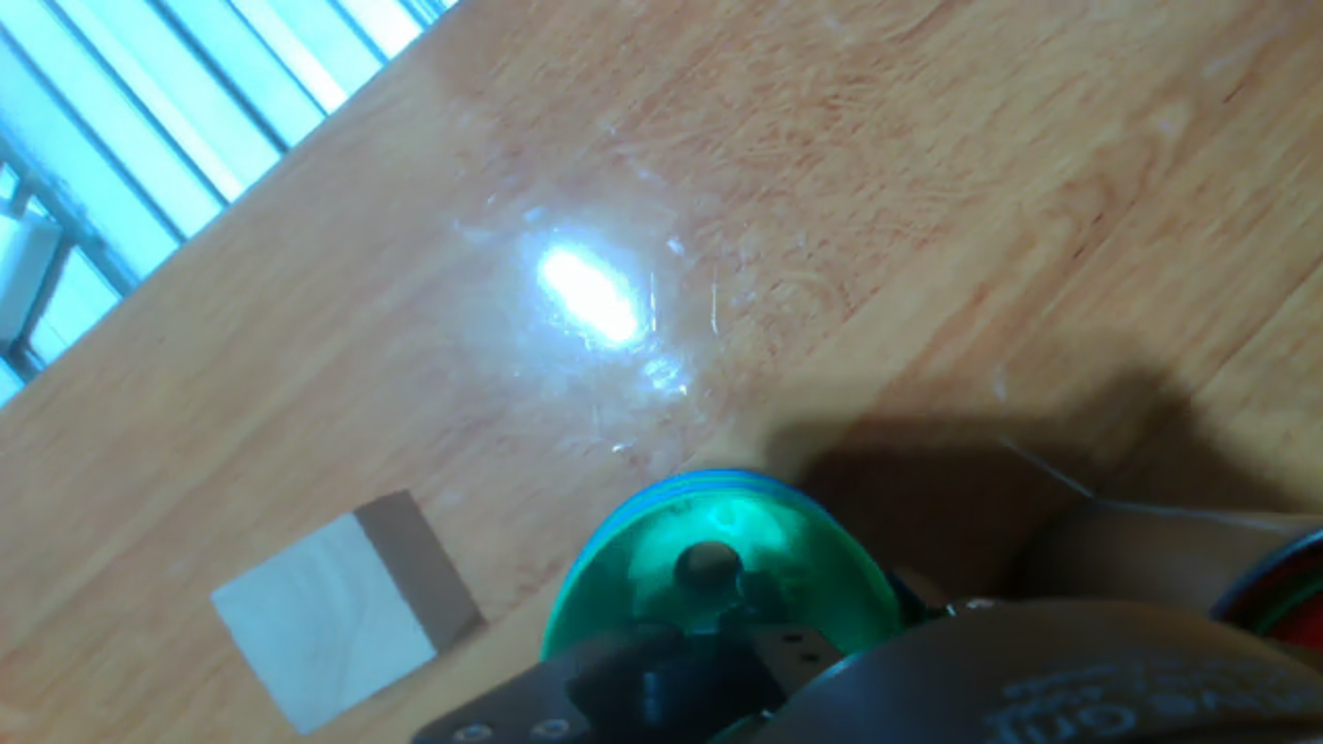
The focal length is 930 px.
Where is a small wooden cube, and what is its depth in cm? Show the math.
Location: (352, 608)
Edges: (305, 537), (391, 683)
Apparent size = sqrt((391 - 305)^2 + (683 - 537)^2) = 169 px
Real size ≈ 4.8 cm
Depth = focal length * real size / apparent size = 930 * 4.8 / 169 = 26.4 cm
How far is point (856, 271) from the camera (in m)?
0.317
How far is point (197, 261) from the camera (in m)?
0.317
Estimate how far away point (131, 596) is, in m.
0.316
